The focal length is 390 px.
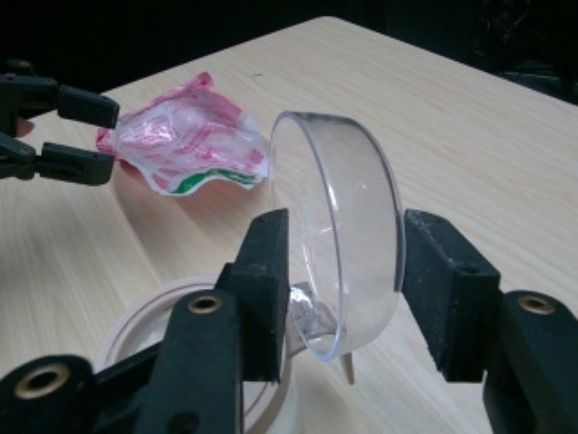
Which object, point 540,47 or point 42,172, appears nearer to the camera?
point 42,172

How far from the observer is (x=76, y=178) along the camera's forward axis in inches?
10.03

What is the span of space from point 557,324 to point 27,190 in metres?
0.456

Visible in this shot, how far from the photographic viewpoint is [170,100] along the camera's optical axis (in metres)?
0.401

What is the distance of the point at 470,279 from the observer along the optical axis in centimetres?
7.1

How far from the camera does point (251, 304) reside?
0.074 metres

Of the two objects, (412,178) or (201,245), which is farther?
(412,178)

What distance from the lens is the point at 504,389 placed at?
6.7cm

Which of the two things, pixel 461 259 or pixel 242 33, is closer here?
pixel 461 259

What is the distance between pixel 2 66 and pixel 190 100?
16.0 centimetres

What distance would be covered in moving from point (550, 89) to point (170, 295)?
1740 millimetres

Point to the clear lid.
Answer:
[340,225]

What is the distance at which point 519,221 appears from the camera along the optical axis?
0.311m

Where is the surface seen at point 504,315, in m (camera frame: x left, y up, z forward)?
(-0.038, -0.017, 0.066)

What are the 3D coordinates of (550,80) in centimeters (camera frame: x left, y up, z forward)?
(-104.5, 54.6, 150.1)

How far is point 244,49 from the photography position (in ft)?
1.964

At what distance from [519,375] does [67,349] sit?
0.291 meters

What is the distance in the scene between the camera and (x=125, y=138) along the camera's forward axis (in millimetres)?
365
